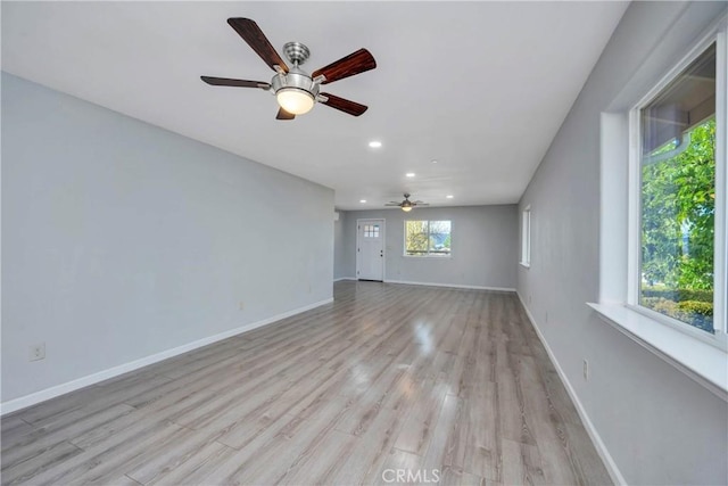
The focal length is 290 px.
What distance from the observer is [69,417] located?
205cm

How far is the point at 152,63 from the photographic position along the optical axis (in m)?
1.95

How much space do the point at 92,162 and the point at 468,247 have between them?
7.87 metres

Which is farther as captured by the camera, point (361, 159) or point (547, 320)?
point (361, 159)

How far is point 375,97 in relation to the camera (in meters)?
2.30

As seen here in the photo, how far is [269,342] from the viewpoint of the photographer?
12.0 feet

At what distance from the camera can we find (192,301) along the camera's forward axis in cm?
336

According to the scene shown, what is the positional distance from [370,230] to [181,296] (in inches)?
268

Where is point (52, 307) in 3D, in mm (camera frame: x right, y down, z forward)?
(-2472, 515, 2303)

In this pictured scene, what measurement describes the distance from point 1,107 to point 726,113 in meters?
3.97

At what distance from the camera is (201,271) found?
346cm

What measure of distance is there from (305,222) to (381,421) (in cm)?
385

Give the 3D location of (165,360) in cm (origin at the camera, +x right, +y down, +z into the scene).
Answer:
(-208, 122, 303)

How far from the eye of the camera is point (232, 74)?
208cm

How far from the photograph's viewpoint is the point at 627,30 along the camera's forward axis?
142cm

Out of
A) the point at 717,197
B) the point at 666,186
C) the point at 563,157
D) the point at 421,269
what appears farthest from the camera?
the point at 421,269

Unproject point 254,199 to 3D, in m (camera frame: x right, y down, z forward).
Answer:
(-1.59, -0.63, 4.19)

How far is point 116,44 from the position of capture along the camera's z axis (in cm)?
177

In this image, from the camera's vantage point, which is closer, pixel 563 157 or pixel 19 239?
pixel 19 239

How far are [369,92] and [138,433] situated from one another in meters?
2.86

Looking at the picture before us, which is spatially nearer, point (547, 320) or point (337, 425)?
point (337, 425)

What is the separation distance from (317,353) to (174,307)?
164 centimetres

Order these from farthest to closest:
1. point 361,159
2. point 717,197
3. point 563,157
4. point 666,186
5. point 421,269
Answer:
point 421,269
point 361,159
point 563,157
point 666,186
point 717,197
